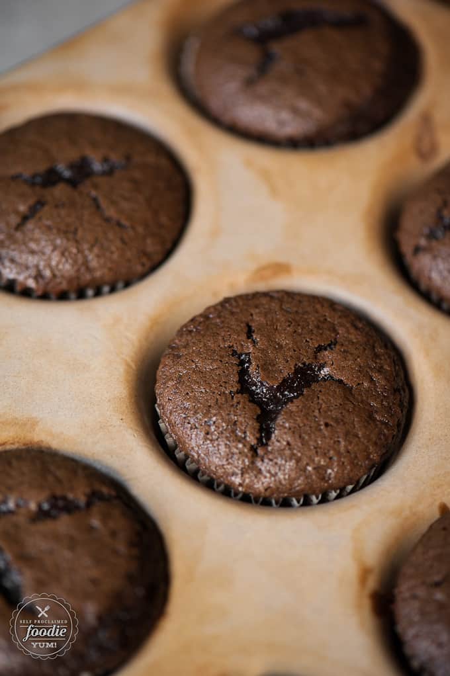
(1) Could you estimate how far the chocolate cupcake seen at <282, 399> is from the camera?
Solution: Roughly 28.6 cm.
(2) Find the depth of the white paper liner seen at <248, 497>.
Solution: Roughly 28.2 cm.
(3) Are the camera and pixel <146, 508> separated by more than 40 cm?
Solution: No.
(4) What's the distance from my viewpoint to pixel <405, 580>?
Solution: Roughly 25.9 cm.
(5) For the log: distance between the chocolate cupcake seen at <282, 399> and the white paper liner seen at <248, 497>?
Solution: Roughly 2.8 cm.
